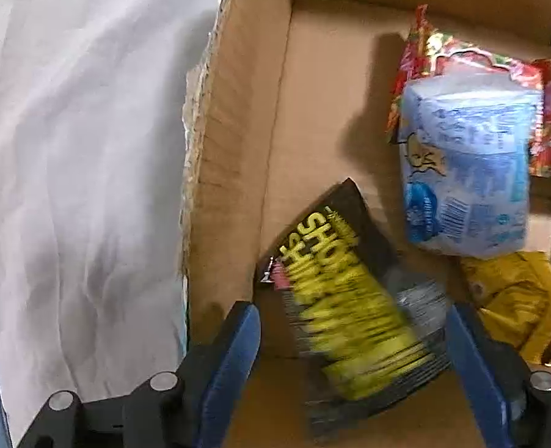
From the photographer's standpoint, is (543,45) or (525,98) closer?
(525,98)

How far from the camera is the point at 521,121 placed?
138mm

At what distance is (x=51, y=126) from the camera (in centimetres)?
22.3

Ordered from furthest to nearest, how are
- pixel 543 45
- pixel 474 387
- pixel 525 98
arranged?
pixel 543 45
pixel 525 98
pixel 474 387

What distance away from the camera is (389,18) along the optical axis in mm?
196

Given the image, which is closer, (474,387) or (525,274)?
(474,387)

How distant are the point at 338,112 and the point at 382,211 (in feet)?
0.199

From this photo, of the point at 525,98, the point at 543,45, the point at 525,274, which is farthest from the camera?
the point at 543,45

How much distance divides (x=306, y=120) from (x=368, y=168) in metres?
0.044

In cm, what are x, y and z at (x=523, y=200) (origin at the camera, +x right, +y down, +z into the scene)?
(11.4, -1.0, 14.7)

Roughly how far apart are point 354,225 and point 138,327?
153 mm

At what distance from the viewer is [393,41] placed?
19.5 centimetres

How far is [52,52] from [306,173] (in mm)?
208

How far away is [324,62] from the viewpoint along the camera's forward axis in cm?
20.1

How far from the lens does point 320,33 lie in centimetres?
20.2

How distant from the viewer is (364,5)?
0.199 meters

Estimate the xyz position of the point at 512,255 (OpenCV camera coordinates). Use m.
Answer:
(0.118, 0.017, 0.160)

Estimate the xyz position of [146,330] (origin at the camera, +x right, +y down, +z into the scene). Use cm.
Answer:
(-8.5, 6.8, 22.5)

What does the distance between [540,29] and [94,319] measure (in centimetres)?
35.4

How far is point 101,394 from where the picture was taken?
9.13 inches

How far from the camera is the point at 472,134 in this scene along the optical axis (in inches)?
5.69

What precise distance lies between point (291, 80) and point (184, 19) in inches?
3.36

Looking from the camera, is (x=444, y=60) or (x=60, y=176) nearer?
(x=444, y=60)
